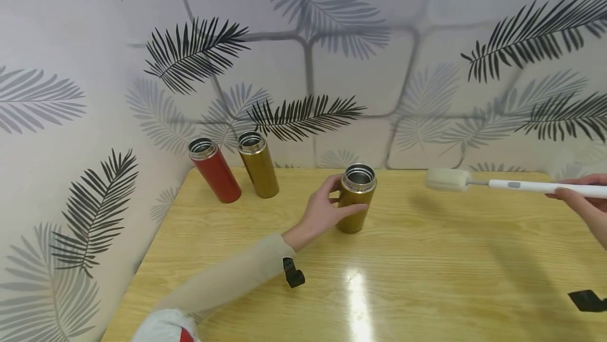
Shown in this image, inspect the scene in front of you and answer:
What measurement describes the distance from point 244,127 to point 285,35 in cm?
26.2

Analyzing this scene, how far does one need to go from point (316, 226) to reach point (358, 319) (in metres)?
0.22

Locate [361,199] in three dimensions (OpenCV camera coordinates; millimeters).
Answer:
(109, 58, 454)

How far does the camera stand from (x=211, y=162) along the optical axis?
545 millimetres

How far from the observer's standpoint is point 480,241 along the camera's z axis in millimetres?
526

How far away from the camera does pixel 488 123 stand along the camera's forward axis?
1.783 feet

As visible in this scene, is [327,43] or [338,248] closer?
[327,43]

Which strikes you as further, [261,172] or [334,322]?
[261,172]

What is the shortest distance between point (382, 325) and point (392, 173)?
39.8cm

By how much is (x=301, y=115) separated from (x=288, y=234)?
305mm

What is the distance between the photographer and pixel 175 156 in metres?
0.69

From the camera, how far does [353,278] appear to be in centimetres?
49.1

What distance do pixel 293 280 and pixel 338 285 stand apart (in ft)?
0.40

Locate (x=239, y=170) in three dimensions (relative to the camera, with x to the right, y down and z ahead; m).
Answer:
(-0.188, -0.005, 0.731)

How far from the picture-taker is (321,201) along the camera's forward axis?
439mm

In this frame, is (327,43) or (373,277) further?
(373,277)

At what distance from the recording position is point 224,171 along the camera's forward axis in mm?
583

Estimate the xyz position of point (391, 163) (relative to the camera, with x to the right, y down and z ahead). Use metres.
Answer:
(0.245, -0.025, 0.675)

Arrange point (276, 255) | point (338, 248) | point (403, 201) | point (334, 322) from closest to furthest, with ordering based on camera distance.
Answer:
point (276, 255), point (334, 322), point (338, 248), point (403, 201)

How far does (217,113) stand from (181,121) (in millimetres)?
109

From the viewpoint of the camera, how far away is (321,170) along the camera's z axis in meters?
0.71

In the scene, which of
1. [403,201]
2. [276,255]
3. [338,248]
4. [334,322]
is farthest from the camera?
[403,201]

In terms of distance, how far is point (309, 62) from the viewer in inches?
18.37
